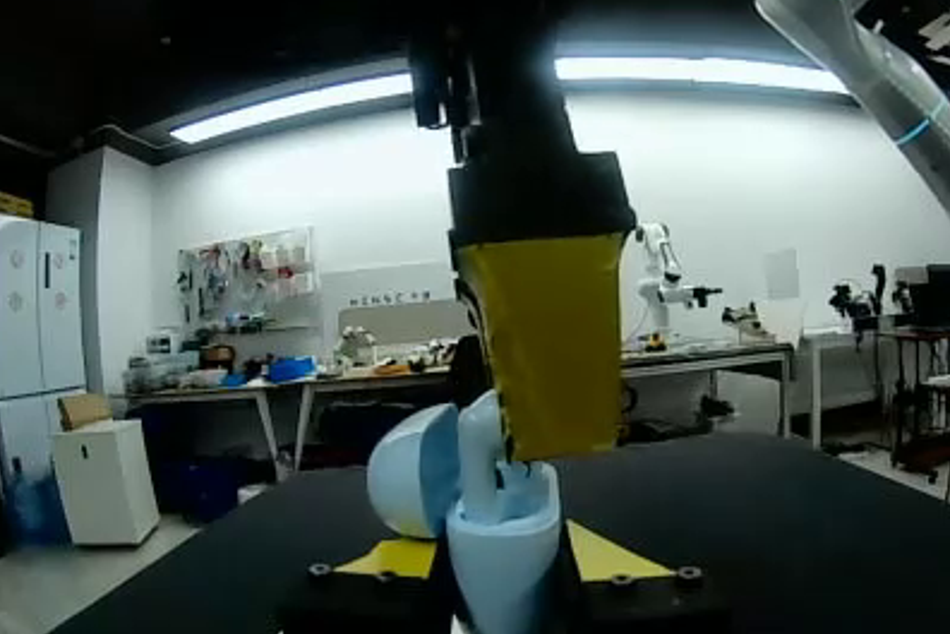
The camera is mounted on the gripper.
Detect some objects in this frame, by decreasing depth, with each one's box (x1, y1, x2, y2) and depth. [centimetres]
- white pegboard: [175, 228, 321, 331], 310.0 cm
- blue storage bin: [266, 358, 314, 384], 268.8 cm
- white cabinet: [53, 420, 158, 545], 179.4 cm

